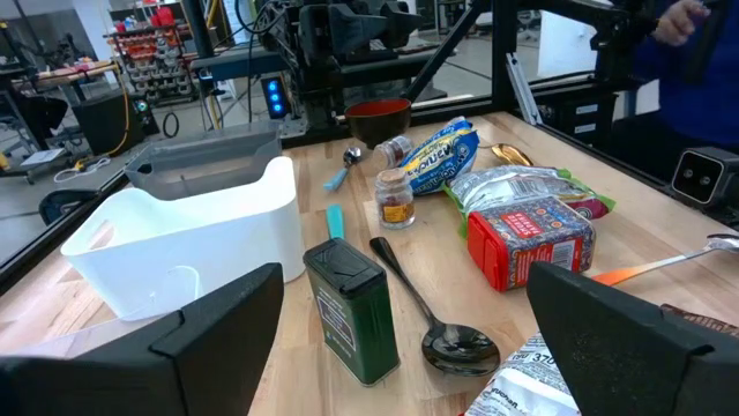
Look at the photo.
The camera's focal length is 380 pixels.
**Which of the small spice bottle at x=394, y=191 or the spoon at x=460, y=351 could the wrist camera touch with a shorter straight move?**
The spoon.

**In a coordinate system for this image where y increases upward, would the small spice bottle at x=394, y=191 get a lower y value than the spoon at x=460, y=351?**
No.

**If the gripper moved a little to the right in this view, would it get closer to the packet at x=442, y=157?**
Yes.

